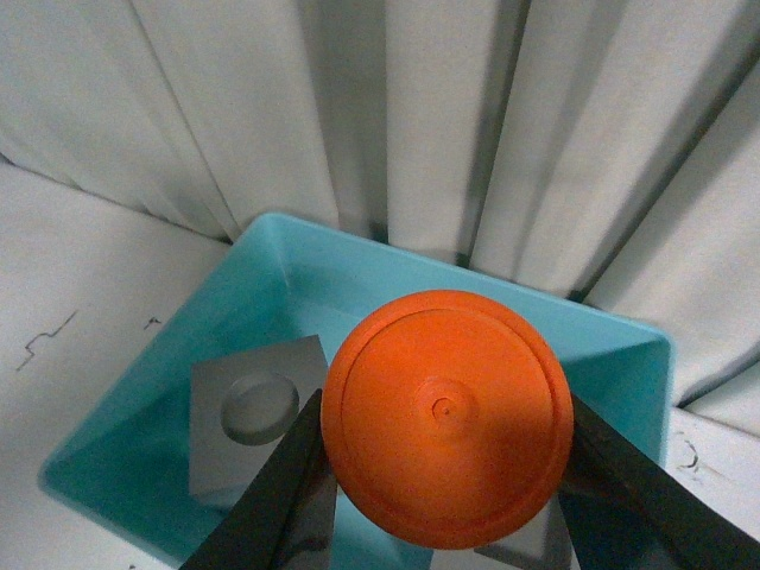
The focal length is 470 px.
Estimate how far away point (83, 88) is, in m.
0.39
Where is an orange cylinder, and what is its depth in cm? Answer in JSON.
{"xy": [445, 450], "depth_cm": 8.2}
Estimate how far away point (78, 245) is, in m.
0.52
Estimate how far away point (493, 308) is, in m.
0.09
